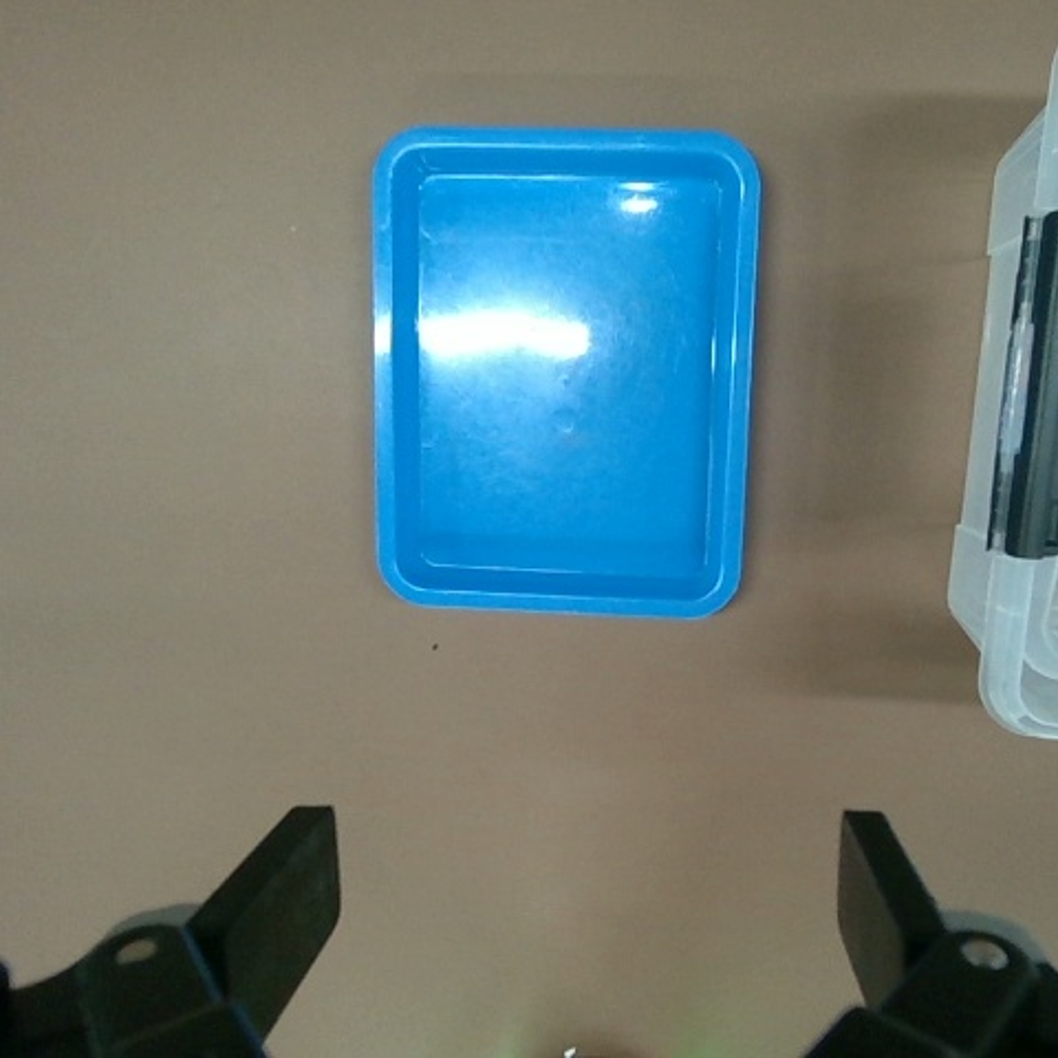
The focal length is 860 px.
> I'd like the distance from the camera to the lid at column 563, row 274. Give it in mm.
610 mm.
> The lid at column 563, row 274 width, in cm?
26.2 cm.
